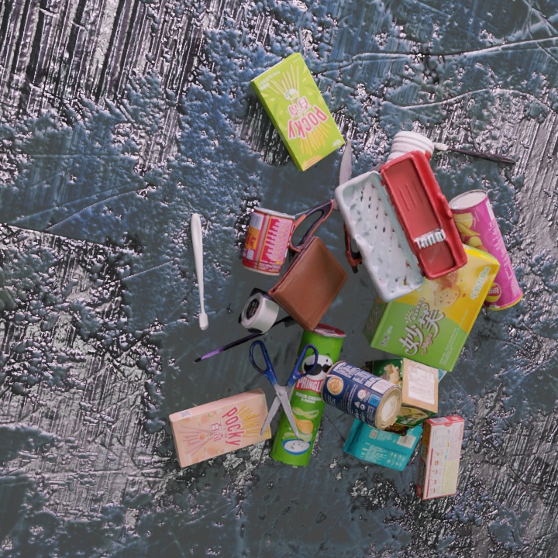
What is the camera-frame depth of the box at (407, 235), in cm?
109.9
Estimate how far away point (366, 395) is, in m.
1.090
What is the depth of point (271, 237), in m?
1.055
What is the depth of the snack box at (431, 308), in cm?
119.5
